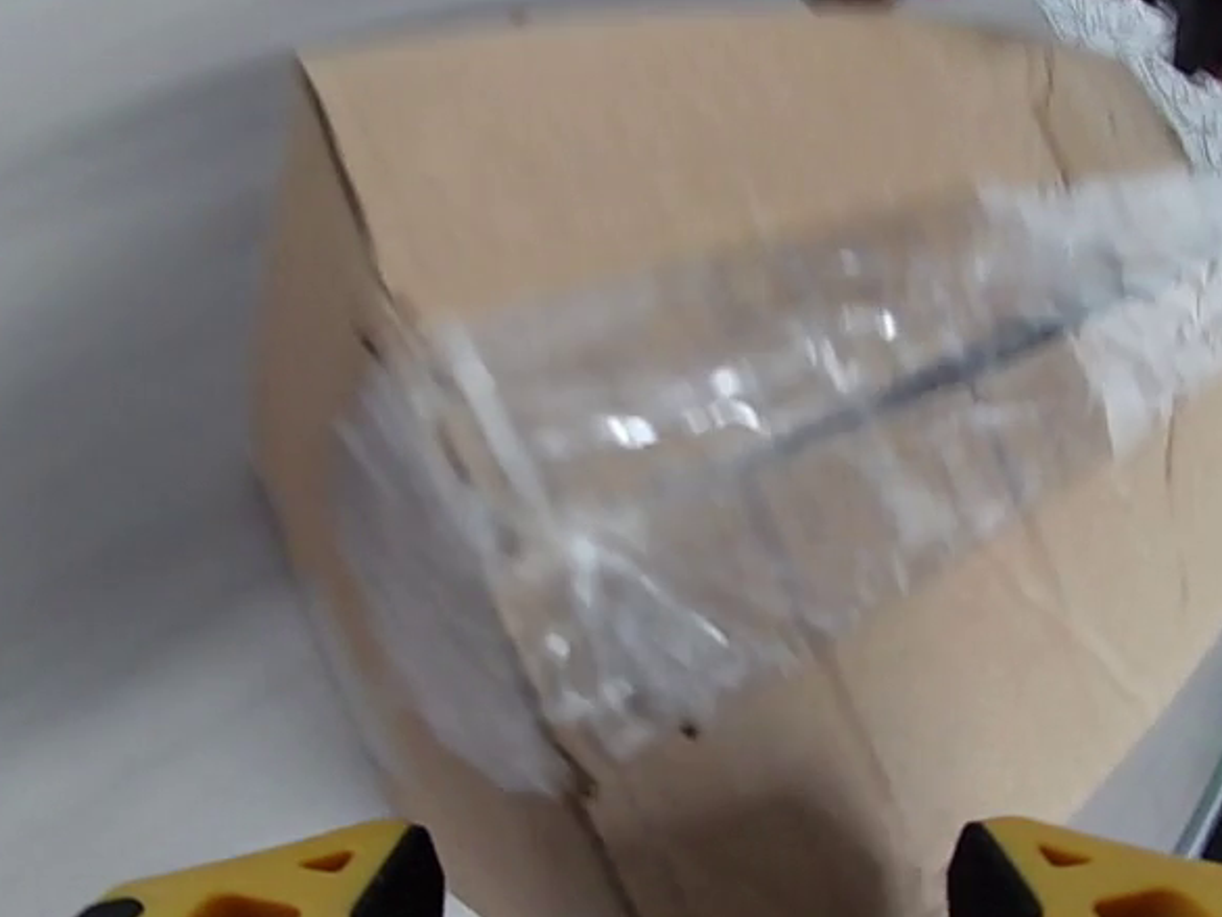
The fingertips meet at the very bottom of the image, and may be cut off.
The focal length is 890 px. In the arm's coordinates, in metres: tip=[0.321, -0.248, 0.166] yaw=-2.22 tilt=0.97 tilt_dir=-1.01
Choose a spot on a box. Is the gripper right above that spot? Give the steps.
Box: at (727, 867)
Spot straight below the gripper: (698, 877)
Error right in the image ≈ 0.002 m
Error up in the image ≈ 0.001 m
Image right, in the arm's axes = (cos(yaw), sin(yaw)) = (cos(-2.22), sin(-2.22)) = (-0.605, -0.797)
Image up, in the arm's axes = (-sin(yaw), cos(yaw)) = (0.797, -0.605)
Move = error right × image right + error up × image up = 0.002 × (-0.605, -0.797) + 0.001 × (0.797, -0.605) = (0.000, -0.002) m
Target = tip + move = (0.321, -0.248) + (0.000, -0.002) = (0.321, -0.250) m
Length of the move = √(0.000² + (-0.002)²) = 0.002 m
Lined up (within 0.02 m)? 0.002 < 0.02, so yes
